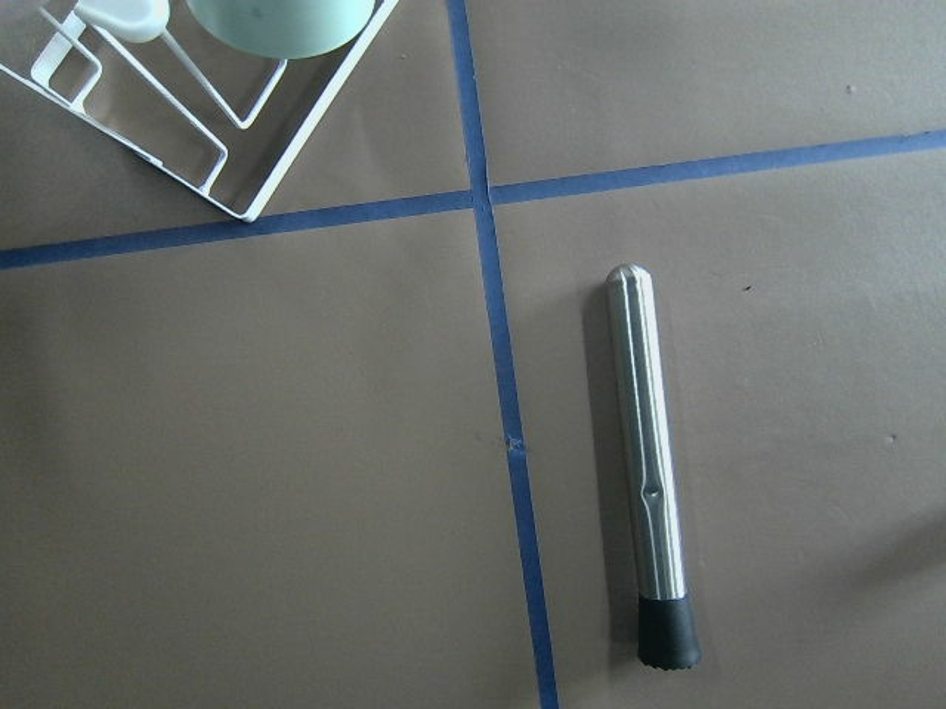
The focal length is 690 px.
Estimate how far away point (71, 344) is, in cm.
35.9
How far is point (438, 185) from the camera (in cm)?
36.5
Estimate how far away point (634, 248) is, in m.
0.369
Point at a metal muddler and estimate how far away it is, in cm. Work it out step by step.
Position in the image: (668, 646)
Edge pixels: (636, 266), (670, 668)
Apparent span = sqrt((670 - 636)^2 + (668 - 266)^2) = 403 px
Actual span: about 20.7 cm
Distance from the camera = focal length * actual span / apparent span = 690 * 20.7 / 403 = 35.4 cm
